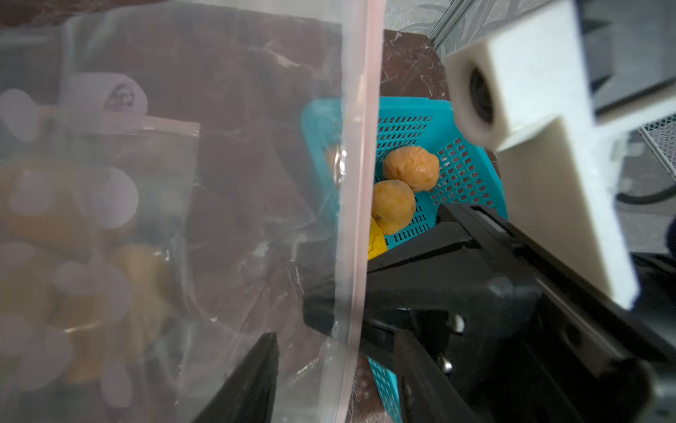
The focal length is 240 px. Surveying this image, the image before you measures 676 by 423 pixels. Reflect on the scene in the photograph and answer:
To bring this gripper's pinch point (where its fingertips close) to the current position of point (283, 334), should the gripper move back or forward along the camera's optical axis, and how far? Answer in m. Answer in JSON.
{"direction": "forward", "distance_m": 0.143}

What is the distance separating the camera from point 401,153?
0.343 meters

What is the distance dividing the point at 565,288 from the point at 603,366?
0.023 m

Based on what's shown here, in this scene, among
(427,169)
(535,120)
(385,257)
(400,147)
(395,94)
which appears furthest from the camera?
(395,94)

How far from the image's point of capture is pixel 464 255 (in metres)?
0.095

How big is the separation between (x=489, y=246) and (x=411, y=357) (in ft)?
0.172

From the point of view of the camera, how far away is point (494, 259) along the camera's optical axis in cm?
8.9

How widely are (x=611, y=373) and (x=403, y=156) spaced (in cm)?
30.2

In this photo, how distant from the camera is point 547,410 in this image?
0.073 m

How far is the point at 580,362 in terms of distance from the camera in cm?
6.8

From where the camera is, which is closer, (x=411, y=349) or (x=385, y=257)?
(x=411, y=349)

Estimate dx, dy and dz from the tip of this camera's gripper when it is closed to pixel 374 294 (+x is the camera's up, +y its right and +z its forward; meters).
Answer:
(0.019, 0.015, 0.000)

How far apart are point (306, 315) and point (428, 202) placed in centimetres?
34.0

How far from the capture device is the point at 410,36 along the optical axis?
58.5 centimetres

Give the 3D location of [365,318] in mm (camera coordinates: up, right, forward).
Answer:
(-49, 14, 116)

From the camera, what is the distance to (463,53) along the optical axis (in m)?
0.071

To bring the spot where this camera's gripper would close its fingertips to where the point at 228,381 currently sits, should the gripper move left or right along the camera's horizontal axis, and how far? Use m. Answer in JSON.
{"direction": "left", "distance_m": 0.032}

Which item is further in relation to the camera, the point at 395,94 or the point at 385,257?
the point at 395,94

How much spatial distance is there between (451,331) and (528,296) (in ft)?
0.092

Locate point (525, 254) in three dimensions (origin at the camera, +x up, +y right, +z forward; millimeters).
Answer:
(-17, 77, 97)

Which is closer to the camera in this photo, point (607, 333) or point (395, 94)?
point (607, 333)

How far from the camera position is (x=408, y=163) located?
0.339 meters

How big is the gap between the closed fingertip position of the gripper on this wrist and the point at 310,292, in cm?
2.3

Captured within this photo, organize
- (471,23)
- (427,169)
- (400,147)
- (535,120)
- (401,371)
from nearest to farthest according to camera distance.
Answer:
(535,120) → (401,371) → (427,169) → (400,147) → (471,23)

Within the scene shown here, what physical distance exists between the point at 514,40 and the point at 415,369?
87 mm

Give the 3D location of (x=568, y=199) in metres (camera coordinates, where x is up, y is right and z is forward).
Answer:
(0.003, 0.070, 0.071)

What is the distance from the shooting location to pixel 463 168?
1.143 feet
